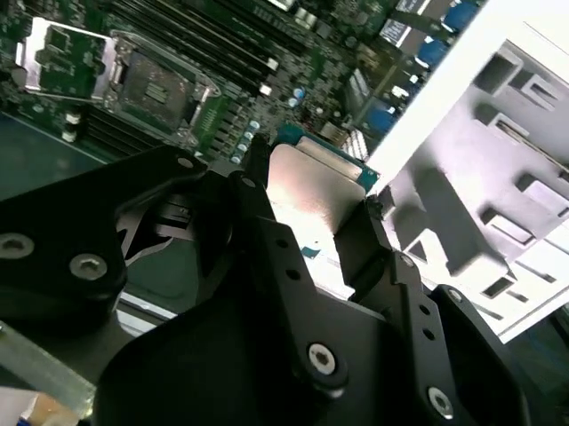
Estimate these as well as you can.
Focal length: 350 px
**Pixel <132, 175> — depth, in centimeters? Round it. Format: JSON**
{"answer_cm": 9}

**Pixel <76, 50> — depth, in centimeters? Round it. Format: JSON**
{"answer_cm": 31}

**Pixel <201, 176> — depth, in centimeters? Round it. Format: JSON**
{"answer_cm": 11}

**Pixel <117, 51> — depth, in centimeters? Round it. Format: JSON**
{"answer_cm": 30}

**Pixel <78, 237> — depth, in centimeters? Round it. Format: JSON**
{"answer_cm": 7}

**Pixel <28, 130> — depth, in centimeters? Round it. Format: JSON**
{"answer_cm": 34}

